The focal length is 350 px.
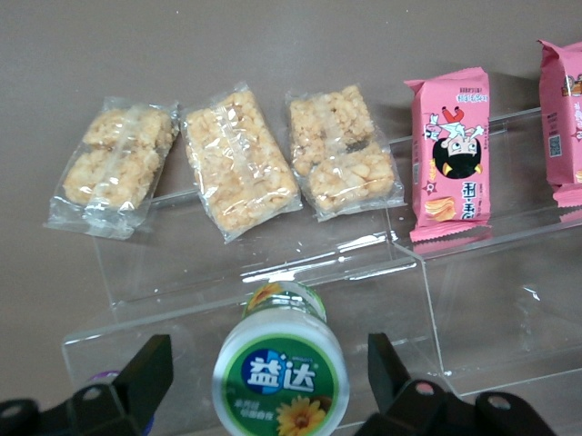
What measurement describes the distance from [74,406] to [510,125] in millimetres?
348

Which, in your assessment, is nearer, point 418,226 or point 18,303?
point 418,226

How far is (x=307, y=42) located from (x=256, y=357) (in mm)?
267

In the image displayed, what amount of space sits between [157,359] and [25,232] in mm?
260

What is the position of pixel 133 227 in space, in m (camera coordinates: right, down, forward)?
(-0.124, 0.007, 0.268)

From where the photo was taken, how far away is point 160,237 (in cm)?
30.4

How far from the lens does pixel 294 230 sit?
0.303m

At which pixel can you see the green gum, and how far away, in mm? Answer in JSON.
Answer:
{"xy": [280, 374], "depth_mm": 134}

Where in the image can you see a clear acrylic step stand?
[274, 273]

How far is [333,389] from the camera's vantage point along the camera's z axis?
0.441 feet

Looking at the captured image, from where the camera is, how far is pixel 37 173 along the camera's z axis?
0.303 metres

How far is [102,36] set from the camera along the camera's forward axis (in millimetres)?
300

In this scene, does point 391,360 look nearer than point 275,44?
Yes

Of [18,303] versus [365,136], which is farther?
[18,303]

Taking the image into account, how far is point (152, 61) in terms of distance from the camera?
0.301 metres

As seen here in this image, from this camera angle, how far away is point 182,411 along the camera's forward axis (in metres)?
0.297

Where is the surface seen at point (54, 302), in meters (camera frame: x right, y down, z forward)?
(-0.212, 0.074, 0.305)

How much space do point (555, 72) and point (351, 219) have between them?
180mm

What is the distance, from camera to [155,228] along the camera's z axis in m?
0.303
